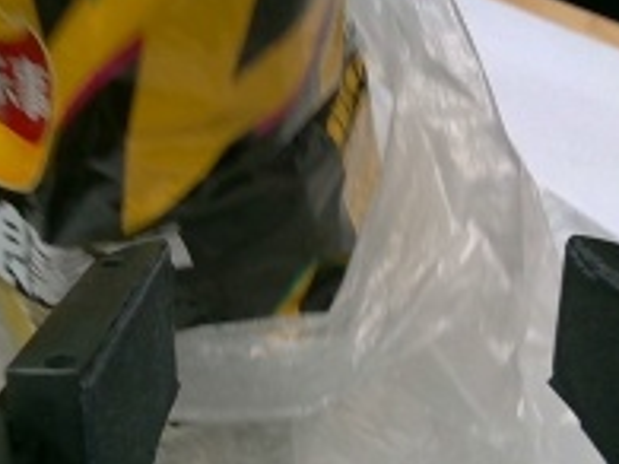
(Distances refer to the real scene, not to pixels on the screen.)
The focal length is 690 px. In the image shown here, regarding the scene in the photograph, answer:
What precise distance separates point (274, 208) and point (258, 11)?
0.153ft

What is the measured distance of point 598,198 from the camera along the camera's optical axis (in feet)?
1.02

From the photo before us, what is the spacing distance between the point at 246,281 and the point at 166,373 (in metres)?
0.07

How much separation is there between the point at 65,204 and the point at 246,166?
0.125 ft

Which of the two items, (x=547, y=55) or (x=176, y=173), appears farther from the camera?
(x=547, y=55)

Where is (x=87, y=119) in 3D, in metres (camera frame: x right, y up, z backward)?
(-0.042, 0.021, -0.129)

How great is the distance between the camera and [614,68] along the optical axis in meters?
0.40

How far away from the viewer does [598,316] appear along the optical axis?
89mm

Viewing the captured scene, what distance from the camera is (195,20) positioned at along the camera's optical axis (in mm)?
117

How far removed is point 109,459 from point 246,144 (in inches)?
3.07

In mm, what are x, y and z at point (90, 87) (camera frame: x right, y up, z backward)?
(-40, 26, -125)

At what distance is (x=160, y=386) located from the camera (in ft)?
0.30

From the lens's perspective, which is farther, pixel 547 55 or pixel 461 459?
pixel 547 55

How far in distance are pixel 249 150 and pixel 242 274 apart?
0.03 metres

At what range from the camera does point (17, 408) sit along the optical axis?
66 mm

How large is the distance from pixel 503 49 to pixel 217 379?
33.8 cm

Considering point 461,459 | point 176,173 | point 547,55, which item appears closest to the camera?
point 176,173

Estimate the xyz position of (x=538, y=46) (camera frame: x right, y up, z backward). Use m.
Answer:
(0.140, 0.114, -0.423)

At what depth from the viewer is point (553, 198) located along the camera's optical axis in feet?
1.01

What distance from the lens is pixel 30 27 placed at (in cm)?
12.8

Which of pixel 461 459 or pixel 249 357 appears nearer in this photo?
pixel 249 357

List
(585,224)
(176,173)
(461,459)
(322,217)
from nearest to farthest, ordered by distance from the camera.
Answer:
(176,173), (322,217), (461,459), (585,224)

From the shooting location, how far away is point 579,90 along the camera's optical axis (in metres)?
0.38
